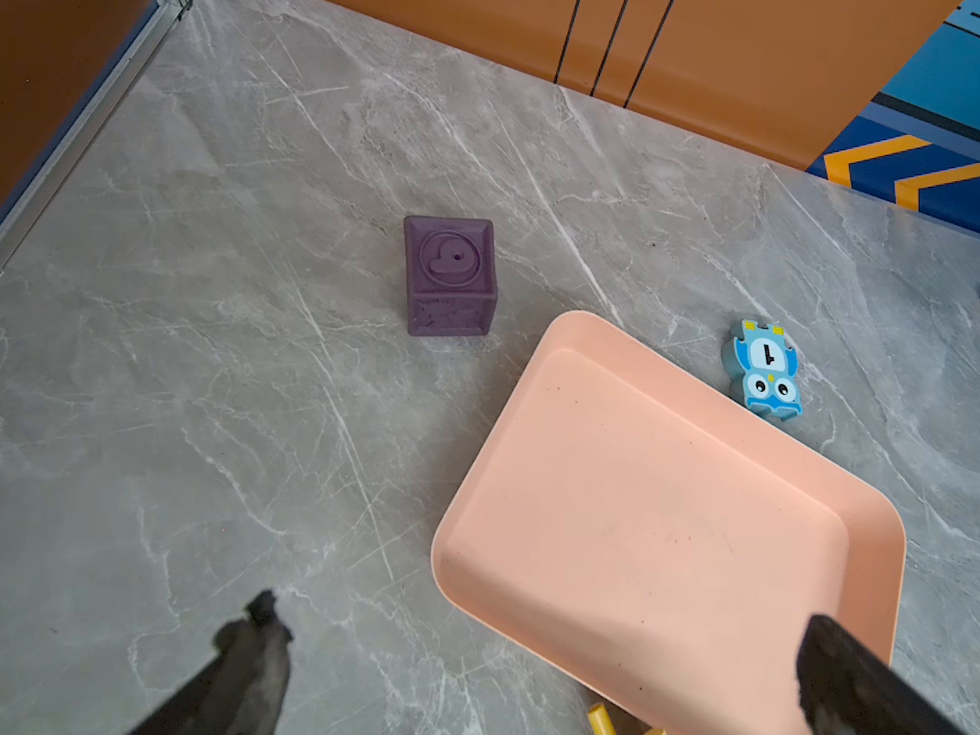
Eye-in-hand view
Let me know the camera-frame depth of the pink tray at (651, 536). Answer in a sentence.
That's 34.2 centimetres.
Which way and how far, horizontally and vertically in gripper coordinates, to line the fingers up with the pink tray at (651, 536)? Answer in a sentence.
You'd move 6.6 centimetres to the right and 16.9 centimetres down.
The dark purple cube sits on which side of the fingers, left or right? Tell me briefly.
Hmm, left.
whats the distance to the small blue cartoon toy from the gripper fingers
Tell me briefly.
Around 34.2 centimetres, I'd say.
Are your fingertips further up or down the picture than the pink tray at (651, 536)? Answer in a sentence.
In the picture, the fingertips appear further down.
